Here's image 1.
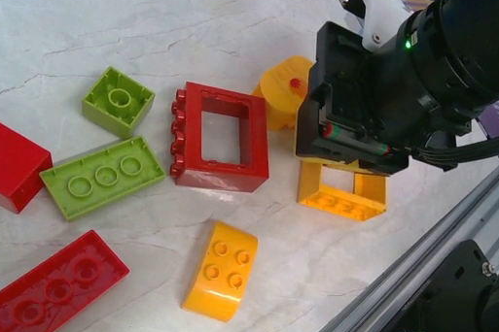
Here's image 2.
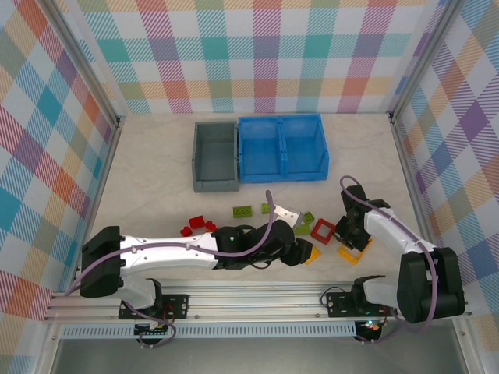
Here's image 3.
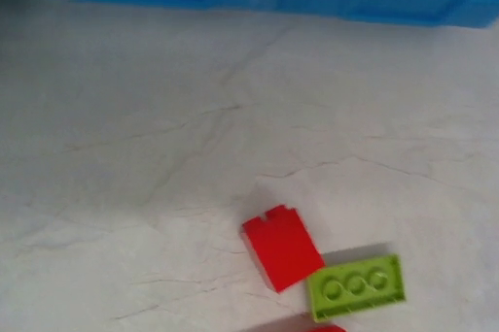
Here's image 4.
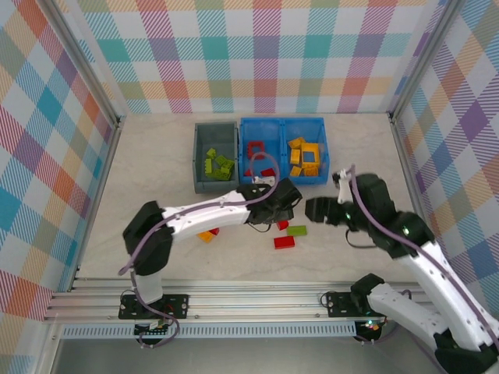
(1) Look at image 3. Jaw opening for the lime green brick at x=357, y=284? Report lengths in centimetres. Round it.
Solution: Approximately 3 centimetres.
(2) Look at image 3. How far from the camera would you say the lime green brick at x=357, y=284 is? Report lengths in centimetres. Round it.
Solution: Approximately 25 centimetres.
